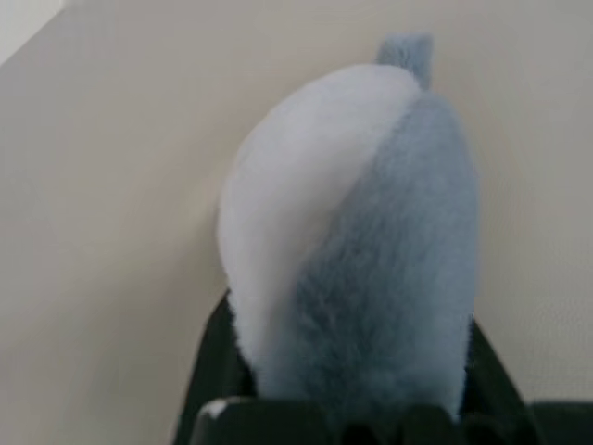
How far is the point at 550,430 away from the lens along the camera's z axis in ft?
0.175

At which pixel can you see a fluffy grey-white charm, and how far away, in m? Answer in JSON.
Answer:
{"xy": [361, 240], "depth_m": 0.059}

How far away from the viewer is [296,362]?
0.194 ft

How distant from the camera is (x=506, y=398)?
0.061 meters

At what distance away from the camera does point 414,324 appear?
0.191 feet

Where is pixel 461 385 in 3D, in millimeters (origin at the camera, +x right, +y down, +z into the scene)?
(28, 28, 62)

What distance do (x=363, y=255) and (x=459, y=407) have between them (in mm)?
31

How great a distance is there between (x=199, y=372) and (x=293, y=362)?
0.62 inches

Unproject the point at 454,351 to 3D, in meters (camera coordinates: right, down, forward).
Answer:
(0.026, 0.022, 0.061)

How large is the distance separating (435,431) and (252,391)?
0.097 ft

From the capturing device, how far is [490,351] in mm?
71

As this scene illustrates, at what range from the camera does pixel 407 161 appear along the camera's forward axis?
65mm

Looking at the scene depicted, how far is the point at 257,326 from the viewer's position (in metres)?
0.063

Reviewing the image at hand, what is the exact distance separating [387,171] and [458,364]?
35 mm

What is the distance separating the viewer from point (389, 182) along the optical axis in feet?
0.204
